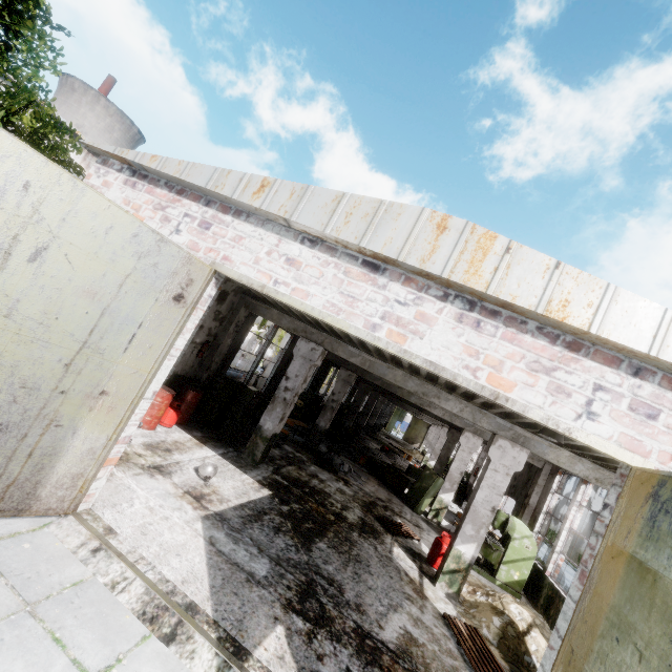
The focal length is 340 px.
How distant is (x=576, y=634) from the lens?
2.95 meters

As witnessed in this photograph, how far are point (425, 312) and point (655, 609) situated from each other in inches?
119

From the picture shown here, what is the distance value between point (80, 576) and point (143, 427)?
15.6 feet

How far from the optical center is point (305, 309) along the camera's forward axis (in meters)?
4.50

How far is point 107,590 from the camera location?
153 inches

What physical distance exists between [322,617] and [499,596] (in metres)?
5.47

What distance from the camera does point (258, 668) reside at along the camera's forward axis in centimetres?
379

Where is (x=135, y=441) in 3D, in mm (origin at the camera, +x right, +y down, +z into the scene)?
(-4444, 2344, 7465)

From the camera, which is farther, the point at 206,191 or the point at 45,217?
the point at 206,191

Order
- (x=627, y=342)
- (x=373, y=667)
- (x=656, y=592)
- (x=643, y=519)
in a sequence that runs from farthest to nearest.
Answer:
1. (x=373, y=667)
2. (x=627, y=342)
3. (x=643, y=519)
4. (x=656, y=592)

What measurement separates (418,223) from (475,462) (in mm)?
27376

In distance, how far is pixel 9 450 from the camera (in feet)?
12.5

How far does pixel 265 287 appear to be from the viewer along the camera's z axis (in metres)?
4.71

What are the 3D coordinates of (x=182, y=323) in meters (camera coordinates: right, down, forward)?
(-2.22, -0.17, 4.85)

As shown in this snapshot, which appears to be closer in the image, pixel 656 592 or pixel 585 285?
pixel 656 592

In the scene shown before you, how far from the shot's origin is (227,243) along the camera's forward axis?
199 inches

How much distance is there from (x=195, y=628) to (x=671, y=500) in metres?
4.85

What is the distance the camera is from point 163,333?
4.69 m

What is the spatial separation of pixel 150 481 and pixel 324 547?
3.81 meters

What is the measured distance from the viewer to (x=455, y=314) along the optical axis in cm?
405

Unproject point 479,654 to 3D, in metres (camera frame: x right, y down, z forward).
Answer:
(2.60, 5.78, 6.10)

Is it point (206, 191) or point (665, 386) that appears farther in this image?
point (206, 191)

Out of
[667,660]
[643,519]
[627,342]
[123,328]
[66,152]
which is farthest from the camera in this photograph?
[66,152]
